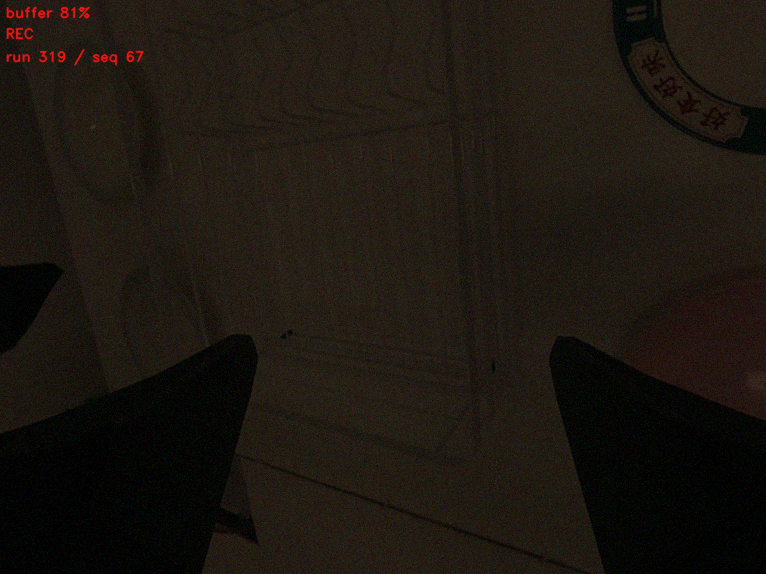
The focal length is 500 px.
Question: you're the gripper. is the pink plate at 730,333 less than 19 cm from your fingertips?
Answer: no

